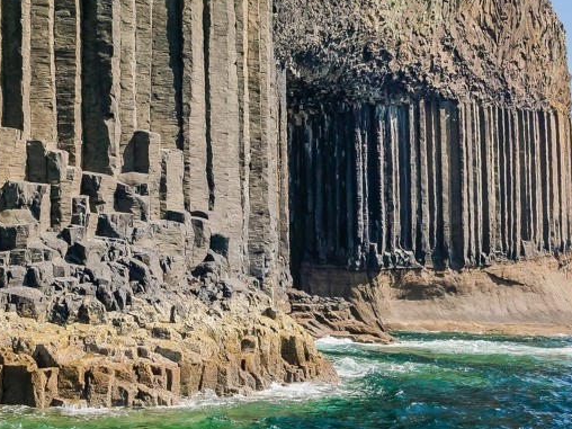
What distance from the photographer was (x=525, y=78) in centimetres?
7221

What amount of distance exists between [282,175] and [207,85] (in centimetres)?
1768

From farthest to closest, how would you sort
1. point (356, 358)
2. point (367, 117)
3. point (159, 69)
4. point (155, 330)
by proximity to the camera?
point (367, 117) → point (356, 358) → point (159, 69) → point (155, 330)

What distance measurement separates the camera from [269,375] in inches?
1230

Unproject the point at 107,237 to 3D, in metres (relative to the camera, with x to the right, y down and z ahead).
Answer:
(-4.76, 0.59, 31.88)

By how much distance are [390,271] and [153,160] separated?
30982 mm

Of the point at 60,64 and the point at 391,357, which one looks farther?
the point at 391,357

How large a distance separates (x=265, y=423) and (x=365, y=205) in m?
38.6

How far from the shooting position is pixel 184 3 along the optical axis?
120ft

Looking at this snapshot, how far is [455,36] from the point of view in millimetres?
66499

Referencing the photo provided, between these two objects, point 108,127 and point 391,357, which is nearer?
point 108,127

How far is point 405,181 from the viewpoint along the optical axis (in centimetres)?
6440

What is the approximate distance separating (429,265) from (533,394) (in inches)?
1259

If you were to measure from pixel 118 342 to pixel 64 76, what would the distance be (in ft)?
31.1

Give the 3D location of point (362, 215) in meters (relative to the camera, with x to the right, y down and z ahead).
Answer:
(4.02, 0.05, 62.60)

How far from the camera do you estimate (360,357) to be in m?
43.4

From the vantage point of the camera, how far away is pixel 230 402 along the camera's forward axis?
91.5ft

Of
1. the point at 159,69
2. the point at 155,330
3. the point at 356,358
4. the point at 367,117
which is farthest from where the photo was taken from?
the point at 367,117

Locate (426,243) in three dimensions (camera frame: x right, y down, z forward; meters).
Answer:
(7.59, 1.57, 64.16)

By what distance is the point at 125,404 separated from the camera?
84.9 ft

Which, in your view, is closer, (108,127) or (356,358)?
(108,127)

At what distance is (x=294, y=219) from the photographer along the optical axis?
63.1 metres

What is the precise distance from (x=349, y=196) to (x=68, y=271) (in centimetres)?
3441
